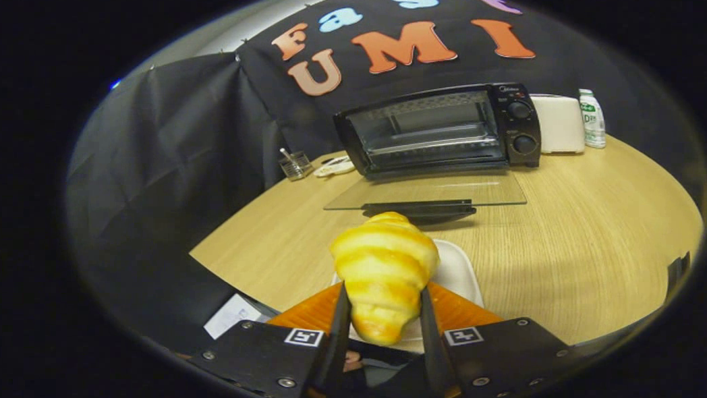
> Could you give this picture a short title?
Croissant before an open toaster oven
> Which would the camera see as farther away: the white box near <559, 124> or pixel <205, 143>? Reply in plain English.
Farther: pixel <205, 143>
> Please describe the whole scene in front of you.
My gripper's jaws are around a golden croissant, with a white plate beneath it on a light wooden table. Behind it is a black toaster oven with its glass door open, and a white boxy object and a white bottle stand to its right. A black cloth hangs at the back with large colorful letters on it.
> Between pixel <521, 139> and the toaster oven near <439, 130>, what's the distance? Roughly is fine. Reply in plain English.
~0.24 metres
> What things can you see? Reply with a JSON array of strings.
["croissant", "white plate", "black toaster oven", "wooden table", "white bottle", "white boxy object", "small clear container", "colorful letters", "black cloth"]
> Which is closer: the white plate near <455, 271>, the toaster oven near <439, 130>? Reply in plain English.
Pretty sure it's the white plate.
> The croissant near <384, 271> is less than 0.08 metres from camera, true? Return a boolean.
False
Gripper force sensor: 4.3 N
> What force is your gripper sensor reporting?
4.3 N
